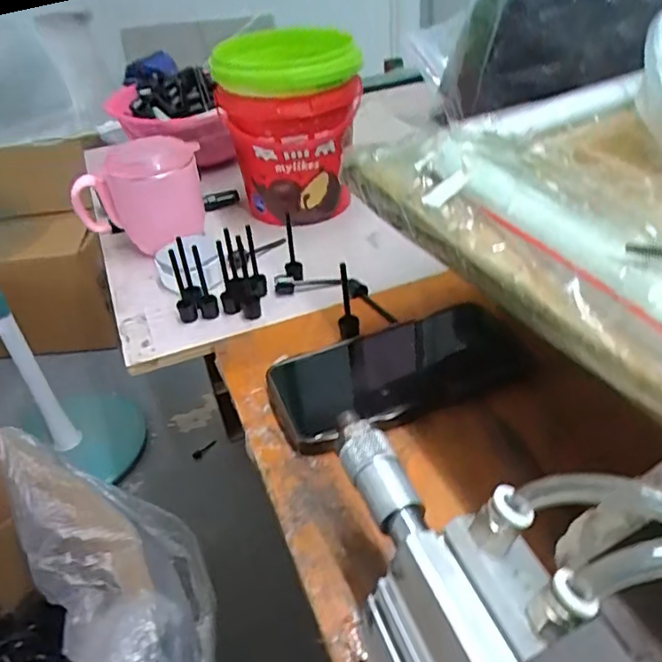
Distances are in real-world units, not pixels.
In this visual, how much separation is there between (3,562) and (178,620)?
1.392ft

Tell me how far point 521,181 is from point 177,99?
501mm

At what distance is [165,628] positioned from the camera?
1.847 feet

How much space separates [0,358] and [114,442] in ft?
1.713

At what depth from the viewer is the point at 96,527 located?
649 mm

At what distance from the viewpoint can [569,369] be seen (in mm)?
372

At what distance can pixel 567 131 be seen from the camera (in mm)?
355

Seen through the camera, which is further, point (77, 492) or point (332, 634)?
point (77, 492)

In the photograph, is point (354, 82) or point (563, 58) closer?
point (563, 58)

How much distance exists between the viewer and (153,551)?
0.637 metres

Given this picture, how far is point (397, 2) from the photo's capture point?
62.73 inches

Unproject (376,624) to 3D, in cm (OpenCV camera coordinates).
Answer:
(1.6, 10.4, 20.8)

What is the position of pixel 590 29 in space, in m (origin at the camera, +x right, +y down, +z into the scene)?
(0.177, -0.205, 0.400)

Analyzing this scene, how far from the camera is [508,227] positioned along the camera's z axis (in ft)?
0.867

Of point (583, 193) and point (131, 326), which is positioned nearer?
point (583, 193)

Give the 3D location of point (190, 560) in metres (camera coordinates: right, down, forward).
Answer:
(-0.187, 0.305, 0.781)

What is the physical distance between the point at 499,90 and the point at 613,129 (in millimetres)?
117

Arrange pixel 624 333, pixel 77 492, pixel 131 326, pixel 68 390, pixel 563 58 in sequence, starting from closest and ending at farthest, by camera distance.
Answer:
pixel 624 333 → pixel 563 58 → pixel 131 326 → pixel 77 492 → pixel 68 390

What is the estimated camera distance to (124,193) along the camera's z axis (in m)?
0.536

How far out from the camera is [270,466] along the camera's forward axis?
13.65 inches

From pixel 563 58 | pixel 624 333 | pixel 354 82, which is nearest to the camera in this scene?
pixel 624 333

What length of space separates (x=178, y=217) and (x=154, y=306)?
136 millimetres

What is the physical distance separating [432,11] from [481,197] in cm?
166.4
